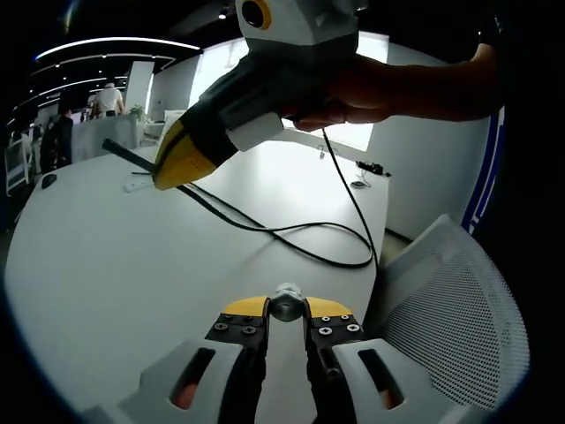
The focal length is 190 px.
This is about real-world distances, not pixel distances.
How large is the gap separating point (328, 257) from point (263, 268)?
0.421 ft

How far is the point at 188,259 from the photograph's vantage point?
0.249 m

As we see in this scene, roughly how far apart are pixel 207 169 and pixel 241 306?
86mm

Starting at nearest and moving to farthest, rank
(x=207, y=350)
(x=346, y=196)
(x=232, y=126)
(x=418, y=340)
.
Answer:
(x=207, y=350) → (x=232, y=126) → (x=418, y=340) → (x=346, y=196)

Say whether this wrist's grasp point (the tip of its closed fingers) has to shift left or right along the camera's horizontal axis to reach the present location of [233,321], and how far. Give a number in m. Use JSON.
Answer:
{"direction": "left", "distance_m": 0.028}

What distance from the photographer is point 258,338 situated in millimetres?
65

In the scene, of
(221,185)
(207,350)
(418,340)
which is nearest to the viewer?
(207,350)

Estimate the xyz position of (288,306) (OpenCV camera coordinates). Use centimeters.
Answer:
(0.2, 6.0, 11.1)

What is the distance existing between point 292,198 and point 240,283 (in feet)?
1.160

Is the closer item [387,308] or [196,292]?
[196,292]

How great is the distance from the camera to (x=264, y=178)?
0.656 m

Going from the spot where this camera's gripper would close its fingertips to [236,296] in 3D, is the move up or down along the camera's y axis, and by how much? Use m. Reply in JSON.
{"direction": "down", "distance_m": 0.046}

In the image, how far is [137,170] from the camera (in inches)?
19.35

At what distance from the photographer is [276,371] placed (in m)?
0.140

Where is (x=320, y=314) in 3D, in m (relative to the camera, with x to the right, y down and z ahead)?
(0.019, 0.053, 0.088)

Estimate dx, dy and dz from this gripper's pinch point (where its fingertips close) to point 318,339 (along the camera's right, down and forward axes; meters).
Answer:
(0.010, -0.006, -0.051)

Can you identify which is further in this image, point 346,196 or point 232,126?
point 346,196

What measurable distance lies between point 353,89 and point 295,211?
38.3cm

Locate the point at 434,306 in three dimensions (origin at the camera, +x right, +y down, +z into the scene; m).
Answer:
(0.208, 0.128, 0.175)

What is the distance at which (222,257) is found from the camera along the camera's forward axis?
10.78 inches

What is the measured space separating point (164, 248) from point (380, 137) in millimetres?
2405

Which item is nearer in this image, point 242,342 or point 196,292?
point 242,342

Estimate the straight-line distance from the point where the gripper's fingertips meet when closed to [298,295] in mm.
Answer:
9

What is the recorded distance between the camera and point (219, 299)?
0.206 m

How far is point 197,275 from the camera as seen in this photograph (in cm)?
22.9

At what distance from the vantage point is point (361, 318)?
217 millimetres

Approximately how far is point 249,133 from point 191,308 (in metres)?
0.199
